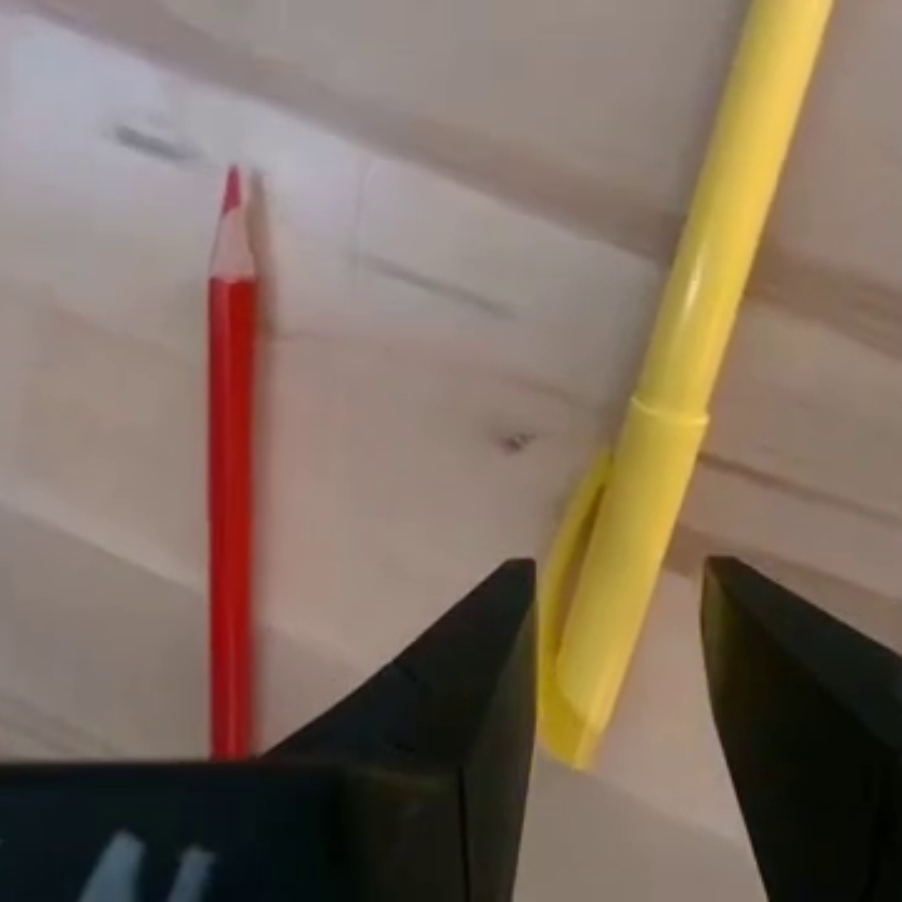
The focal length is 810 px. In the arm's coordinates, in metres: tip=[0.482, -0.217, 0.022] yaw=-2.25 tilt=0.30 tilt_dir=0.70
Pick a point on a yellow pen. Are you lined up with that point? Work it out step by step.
Yellow pen: at (667, 429)
Going straight down, the gripper lands at: (647, 546)
Offset right in the picture ~ 0.003 m
Offset up in the picture ~ 0.019 m
Picture right, in the arm's axes = (cos(yaw), sin(yaw)) = (cos(-2.25), sin(-2.25)) = (-0.628, -0.778)
Picture up, in the arm's axes = (-sin(yaw), cos(yaw)) = (0.778, -0.628)
Move = offset right * picture right + offset up * picture up = 0.003 * (-0.628, -0.778) + 0.019 * (0.778, -0.628) = (0.013, -0.014) m
Goal = tip + move = (0.482, -0.217) + (0.013, -0.014) = (0.495, -0.231) m
Length of the move = sqrt(0.013**2 + (-0.014)**2) = 0.019 m
Lined up (within 0.02 m)? 0.019 < 0.02, so yes
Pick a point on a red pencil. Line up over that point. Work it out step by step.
Red pencil: at (231, 477)
Going straight down, the gripper lands at: (647, 546)
Offset right in the picture ~ -0.071 m
Offset up in the picture ~ 0.005 m
Picture right, in the arm's axes = (cos(yaw), sin(yaw)) = (cos(-2.25), sin(-2.25)) = (-0.628, -0.778)
Picture up, in the arm's axes = (-sin(yaw), cos(yaw)) = (0.778, -0.628)
Move = offset right * picture right + offset up * picture up = -0.071 * (-0.628, -0.778) + 0.005 * (0.778, -0.628) = (0.048, 0.052) m
Goal = tip + move = (0.482, -0.217) + (0.048, 0.052) = (0.530, -0.165) m
Length of the move = sqrt(0.048**2 + 0.052**2) = 0.071 m
Already lined up (within 0.02 m)? 0.071 >= 0.02, so no
